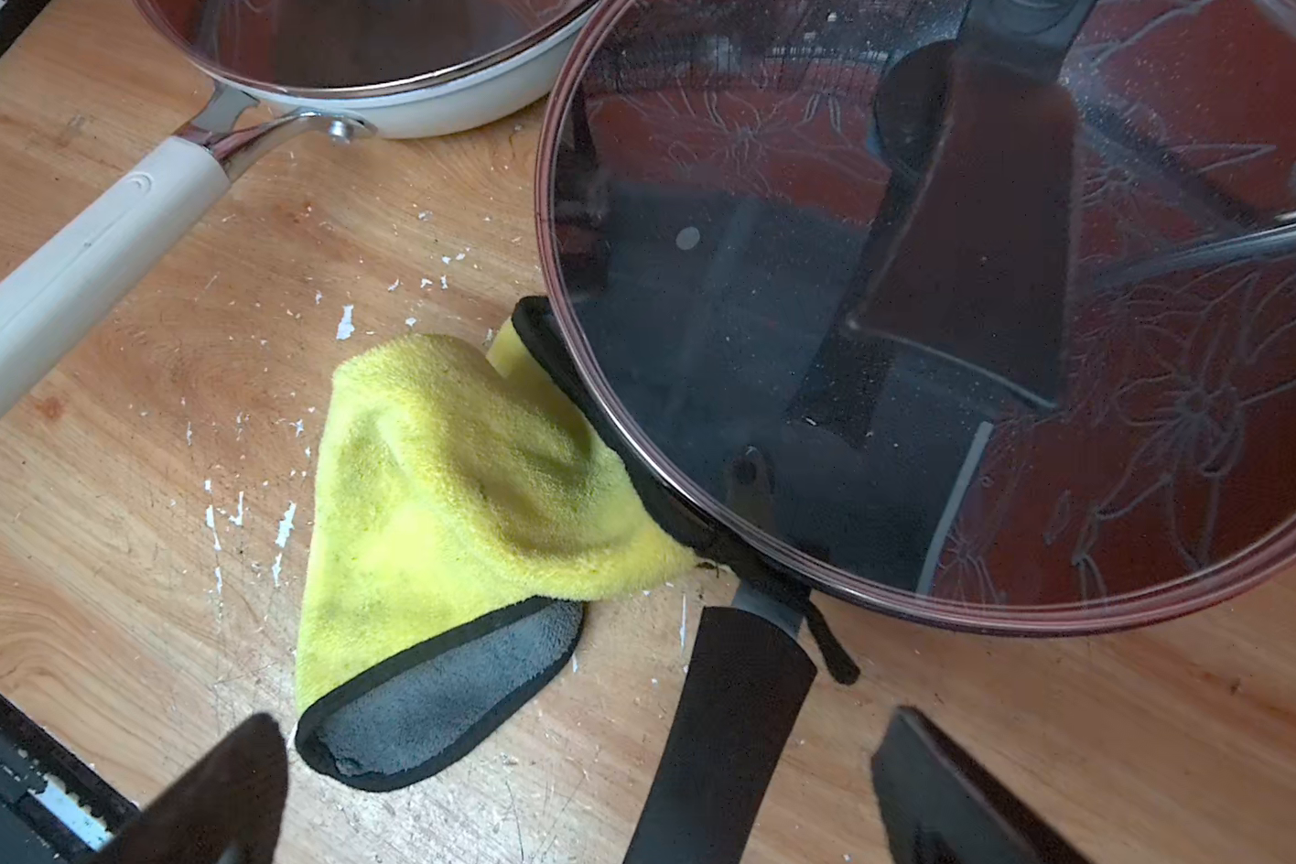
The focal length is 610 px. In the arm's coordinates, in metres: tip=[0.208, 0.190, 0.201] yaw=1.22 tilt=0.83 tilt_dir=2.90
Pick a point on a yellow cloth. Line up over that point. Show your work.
Yellow cloth: pixel (448, 468)
Where the gripper would land: (637, 681)
Offset right in the image ≈ -0.062 m
Offset up in the image ≈ 0.069 m
Image right, in the arm's axes = (cos(yaw), sin(yaw)) = (cos(1.22), sin(1.22)) = (0.344, 0.939)
Image up, in the arm's axes = (-sin(yaw), cos(yaw)) = (-0.939, 0.344)
Move = offset right × image right + offset up × image up = -0.062 × (0.344, 0.939) + 0.069 × (-0.939, 0.344) = (-0.086, -0.034) m
New position = tip + move = (0.208, 0.190) + (-0.086, -0.034) = (0.122, 0.156) m
Length of the move = √((-0.086)² + (-0.034)²) = 0.092 m
Already lined up (within 0.02 m)? 0.092 ≥ 0.02, so no
